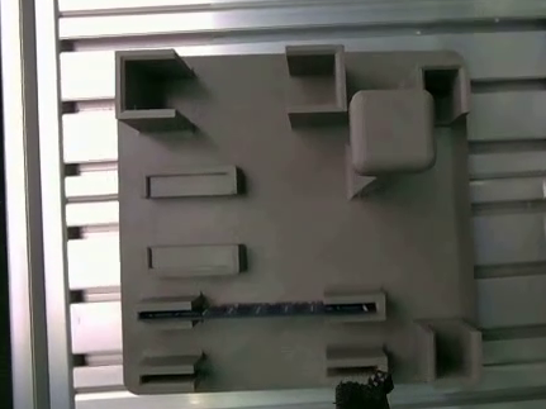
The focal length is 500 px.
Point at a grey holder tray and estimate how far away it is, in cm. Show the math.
Pixel: (297, 245)
Opposite edges: (121, 223), (469, 213)
Apparent span = sqrt((469 - 121)^2 + (223 - 213)^2) = 348 px
Actual span ≈ 21.4 cm
Distance from the camera = focal length * actual span / apparent span = 500 * 21.4 / 348 = 30.7 cm
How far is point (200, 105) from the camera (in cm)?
30.9
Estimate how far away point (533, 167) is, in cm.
32.1
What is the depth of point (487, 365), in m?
0.317
